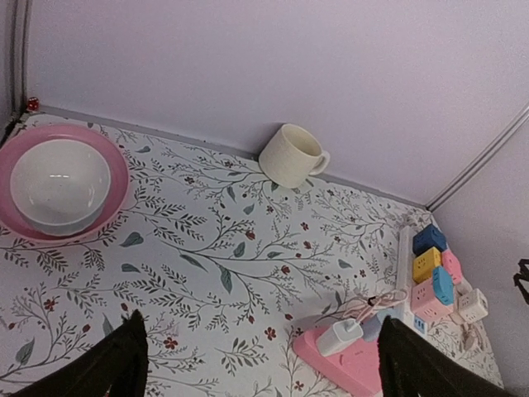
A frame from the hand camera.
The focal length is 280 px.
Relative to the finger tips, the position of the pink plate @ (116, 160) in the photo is higher.
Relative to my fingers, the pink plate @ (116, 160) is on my left.
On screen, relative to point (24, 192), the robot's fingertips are lower.
